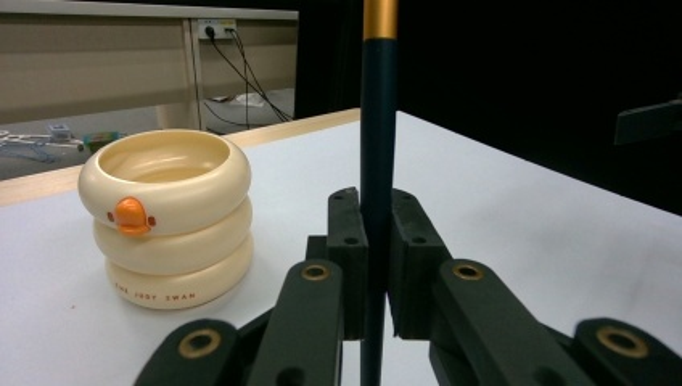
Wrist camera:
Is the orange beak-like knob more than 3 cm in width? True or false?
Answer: False.
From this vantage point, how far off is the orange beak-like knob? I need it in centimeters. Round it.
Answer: 19 cm.
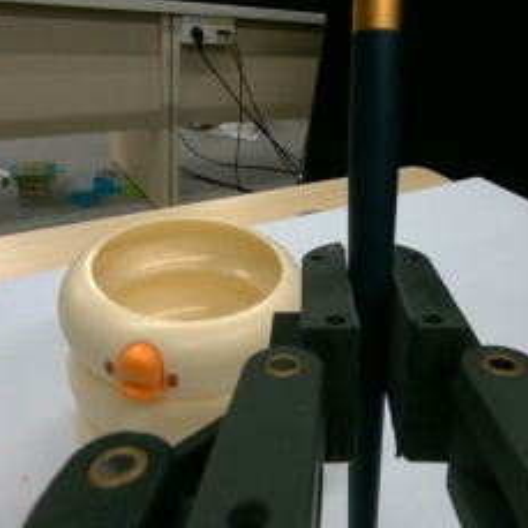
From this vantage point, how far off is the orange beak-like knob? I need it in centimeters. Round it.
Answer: 17 cm.
